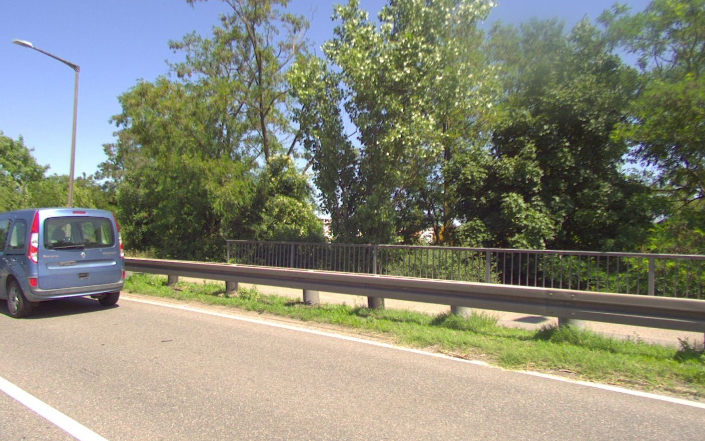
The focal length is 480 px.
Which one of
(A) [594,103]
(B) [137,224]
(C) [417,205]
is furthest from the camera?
(C) [417,205]

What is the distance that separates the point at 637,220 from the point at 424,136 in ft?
20.7

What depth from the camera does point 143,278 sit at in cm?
788

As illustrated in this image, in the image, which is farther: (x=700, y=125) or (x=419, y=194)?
(x=419, y=194)

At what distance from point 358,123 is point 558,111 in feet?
17.4

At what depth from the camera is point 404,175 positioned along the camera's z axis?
1075 cm

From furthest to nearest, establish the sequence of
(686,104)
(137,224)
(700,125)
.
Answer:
(700,125) > (686,104) > (137,224)

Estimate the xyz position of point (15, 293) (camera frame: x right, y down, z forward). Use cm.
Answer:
(-556, 117, 737)

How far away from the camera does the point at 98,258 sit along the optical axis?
7157mm

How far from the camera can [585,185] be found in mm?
12516

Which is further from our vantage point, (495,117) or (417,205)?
(417,205)

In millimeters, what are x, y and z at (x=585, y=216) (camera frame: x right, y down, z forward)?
(5482, -85, 11841)

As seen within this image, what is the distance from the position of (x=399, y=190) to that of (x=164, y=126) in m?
6.60

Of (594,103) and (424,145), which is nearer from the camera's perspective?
(424,145)

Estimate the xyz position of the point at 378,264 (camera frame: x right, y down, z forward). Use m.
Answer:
(0.58, 0.99, 11.20)

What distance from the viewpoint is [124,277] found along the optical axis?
7.50 m

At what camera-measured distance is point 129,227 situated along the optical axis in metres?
7.79

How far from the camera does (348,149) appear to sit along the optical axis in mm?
10753

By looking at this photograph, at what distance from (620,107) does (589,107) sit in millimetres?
1573

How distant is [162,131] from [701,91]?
11.9 m

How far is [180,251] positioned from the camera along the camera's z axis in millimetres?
16637

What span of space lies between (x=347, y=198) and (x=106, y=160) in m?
28.4

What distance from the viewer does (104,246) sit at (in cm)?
721
